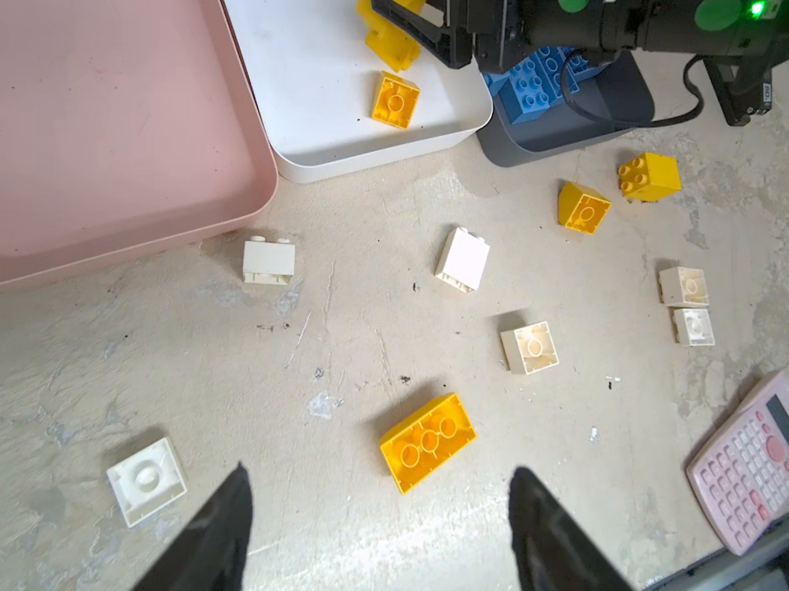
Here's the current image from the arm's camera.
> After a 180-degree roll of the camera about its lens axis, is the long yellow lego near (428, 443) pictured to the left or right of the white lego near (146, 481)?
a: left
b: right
a
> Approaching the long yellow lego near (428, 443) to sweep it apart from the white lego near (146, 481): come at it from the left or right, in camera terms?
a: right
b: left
b
